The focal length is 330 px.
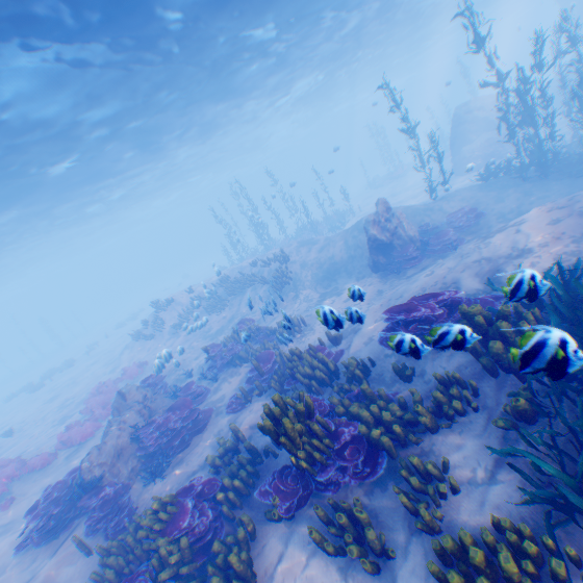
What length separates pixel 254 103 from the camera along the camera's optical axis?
2936 cm

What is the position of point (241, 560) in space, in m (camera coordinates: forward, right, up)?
(5.37, -0.83, -4.42)

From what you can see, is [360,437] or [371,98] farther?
[371,98]

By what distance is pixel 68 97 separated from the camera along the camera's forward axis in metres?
14.2

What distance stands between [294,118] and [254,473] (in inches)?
1859

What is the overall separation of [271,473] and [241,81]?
24051mm

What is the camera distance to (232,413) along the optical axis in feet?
34.5

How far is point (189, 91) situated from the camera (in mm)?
19978

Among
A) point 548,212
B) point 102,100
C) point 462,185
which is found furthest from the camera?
point 462,185

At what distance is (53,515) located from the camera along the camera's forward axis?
9041mm

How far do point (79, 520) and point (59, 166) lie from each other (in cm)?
1990

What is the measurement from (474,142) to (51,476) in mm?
31129

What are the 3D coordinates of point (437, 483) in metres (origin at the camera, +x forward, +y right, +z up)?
(4.69, 2.08, -2.74)

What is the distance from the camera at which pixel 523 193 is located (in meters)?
14.6

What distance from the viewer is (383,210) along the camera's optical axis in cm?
1459

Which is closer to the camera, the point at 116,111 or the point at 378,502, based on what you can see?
the point at 378,502

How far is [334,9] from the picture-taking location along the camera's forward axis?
1963 cm

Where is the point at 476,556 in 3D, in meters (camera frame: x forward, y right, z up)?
(3.52, 1.98, -2.85)

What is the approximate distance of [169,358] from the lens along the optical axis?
1580 centimetres

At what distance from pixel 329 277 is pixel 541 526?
45.9 feet

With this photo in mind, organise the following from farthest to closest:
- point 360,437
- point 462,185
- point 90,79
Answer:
1. point 462,185
2. point 90,79
3. point 360,437

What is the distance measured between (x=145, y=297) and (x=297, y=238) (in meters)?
39.7

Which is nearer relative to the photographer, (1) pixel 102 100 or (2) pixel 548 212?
(2) pixel 548 212
